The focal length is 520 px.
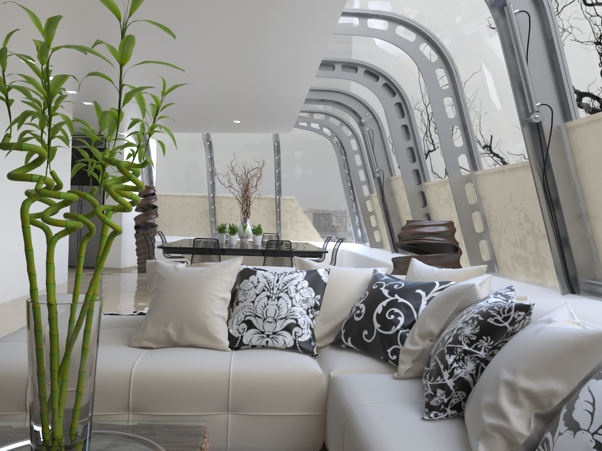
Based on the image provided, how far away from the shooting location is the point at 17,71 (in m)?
6.37

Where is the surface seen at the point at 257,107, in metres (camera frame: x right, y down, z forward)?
(-0.66, -1.80, 7.93)

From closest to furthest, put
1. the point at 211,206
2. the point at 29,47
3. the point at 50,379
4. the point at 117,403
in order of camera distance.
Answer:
the point at 50,379, the point at 117,403, the point at 29,47, the point at 211,206

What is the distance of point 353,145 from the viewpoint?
10.5 meters

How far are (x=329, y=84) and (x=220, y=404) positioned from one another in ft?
20.2

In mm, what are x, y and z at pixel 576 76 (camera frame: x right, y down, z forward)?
(1821, -989, 3448)

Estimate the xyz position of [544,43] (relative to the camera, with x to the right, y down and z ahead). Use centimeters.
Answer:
(168, -125, 359)

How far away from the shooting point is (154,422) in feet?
6.31

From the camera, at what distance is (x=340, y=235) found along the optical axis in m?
11.9

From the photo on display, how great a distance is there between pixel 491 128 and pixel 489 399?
145 inches

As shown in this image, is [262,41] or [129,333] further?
[262,41]

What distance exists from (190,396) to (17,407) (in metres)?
0.78

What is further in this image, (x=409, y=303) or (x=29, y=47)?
(x=29, y=47)

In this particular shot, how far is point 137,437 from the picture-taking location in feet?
5.78

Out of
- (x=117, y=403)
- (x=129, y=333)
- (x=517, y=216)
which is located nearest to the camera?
(x=117, y=403)

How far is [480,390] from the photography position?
167 centimetres

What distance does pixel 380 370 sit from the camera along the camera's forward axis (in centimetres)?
258

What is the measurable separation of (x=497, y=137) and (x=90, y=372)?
4168mm

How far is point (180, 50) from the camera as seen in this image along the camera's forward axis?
5369 mm

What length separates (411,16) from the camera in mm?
5015

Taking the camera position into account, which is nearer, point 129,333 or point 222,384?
point 222,384

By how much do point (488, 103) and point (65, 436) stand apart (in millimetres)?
4347

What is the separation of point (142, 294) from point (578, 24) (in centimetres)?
659
